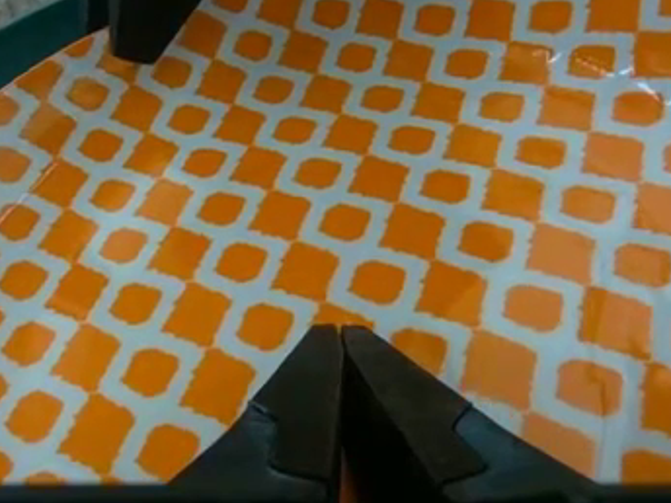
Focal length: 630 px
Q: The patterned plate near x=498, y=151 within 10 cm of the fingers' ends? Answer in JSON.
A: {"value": true}
